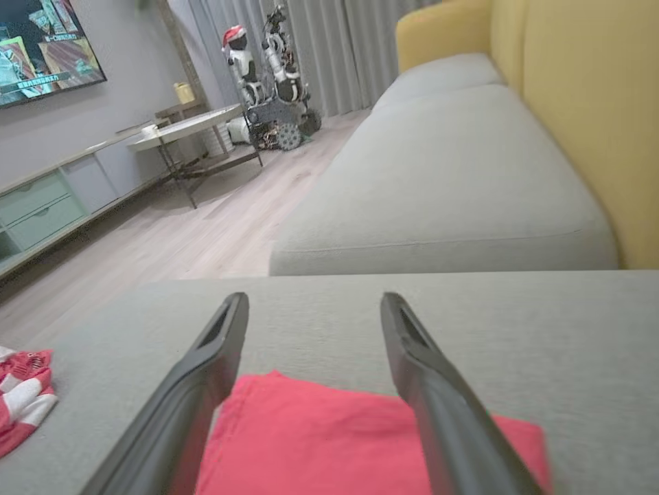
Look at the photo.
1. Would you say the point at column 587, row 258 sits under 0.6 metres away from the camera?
yes
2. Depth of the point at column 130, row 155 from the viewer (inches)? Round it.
I'd say 91 inches.
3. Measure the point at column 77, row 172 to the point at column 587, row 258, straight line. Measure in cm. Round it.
roughly 247 centimetres
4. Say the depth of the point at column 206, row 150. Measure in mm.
About 3395 millimetres from the camera.
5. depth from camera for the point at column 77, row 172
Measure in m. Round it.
2.00 metres or so.
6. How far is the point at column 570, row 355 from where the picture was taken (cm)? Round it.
26 centimetres from the camera.
